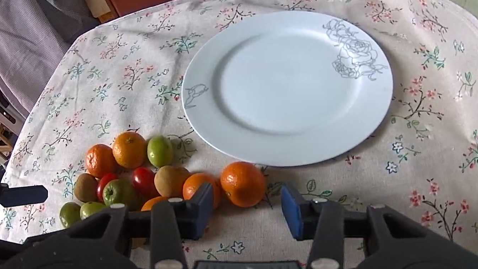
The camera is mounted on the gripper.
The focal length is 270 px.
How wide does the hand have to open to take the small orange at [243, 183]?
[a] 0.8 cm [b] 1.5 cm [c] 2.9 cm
c
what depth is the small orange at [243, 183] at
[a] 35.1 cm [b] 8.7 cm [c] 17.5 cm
c
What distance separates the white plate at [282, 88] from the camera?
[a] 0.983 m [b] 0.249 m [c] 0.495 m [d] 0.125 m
b
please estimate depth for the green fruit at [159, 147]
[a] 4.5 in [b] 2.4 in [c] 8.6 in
c
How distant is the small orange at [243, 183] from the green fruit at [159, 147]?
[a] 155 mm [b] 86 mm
b
